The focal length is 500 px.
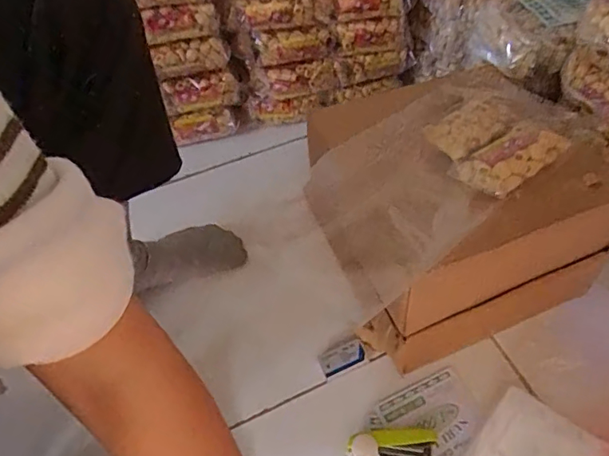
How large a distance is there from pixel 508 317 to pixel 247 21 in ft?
1.737

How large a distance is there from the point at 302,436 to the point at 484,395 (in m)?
0.200

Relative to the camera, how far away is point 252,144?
0.852m

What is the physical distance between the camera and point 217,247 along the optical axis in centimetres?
68.3

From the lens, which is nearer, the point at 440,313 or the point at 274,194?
the point at 440,313

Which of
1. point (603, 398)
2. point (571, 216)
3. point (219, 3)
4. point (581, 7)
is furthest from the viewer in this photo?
point (219, 3)

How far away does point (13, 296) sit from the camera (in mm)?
228

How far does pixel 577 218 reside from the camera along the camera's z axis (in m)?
0.442

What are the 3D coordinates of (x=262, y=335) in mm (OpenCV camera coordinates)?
(-62, 164, 784)

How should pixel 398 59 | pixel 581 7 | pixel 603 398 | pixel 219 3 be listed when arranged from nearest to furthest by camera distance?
1. pixel 603 398
2. pixel 581 7
3. pixel 219 3
4. pixel 398 59

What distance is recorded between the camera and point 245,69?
0.784 m

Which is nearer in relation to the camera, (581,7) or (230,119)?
(581,7)

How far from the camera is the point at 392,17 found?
2.408 feet

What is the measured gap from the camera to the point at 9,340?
23.1 cm

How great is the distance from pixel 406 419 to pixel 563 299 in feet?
0.775

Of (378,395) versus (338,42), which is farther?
(338,42)

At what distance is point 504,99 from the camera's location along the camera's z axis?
52.6 centimetres

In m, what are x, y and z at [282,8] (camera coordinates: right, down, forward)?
(-0.028, -0.305, 0.702)

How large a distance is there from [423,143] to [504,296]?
179mm

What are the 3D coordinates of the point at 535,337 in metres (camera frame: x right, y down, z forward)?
(0.274, 0.130, 0.565)

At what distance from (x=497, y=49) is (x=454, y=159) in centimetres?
23.2

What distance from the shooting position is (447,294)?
17.51 inches

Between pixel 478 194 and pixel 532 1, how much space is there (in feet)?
1.152
